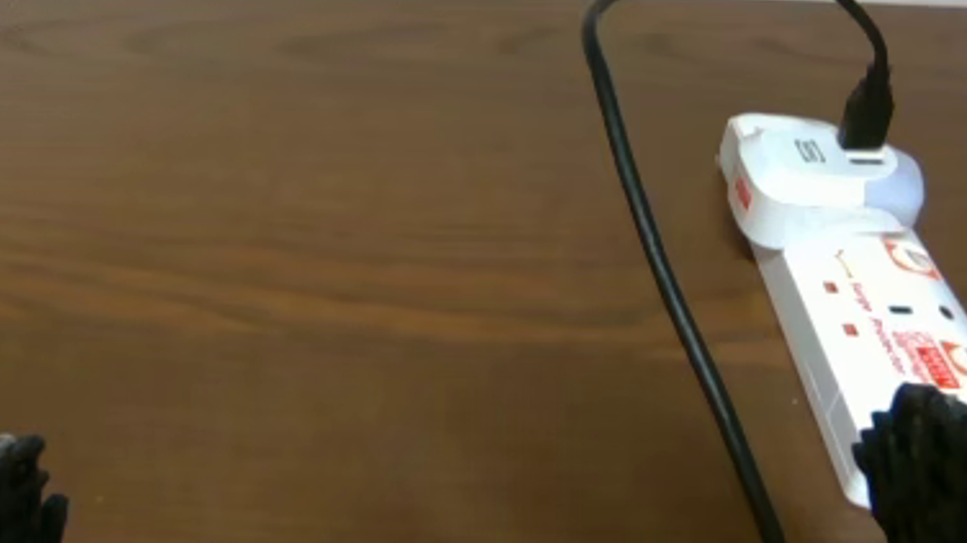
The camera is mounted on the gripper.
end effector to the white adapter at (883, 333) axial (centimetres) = 18
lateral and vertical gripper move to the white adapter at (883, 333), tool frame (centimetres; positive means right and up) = (16, -10)
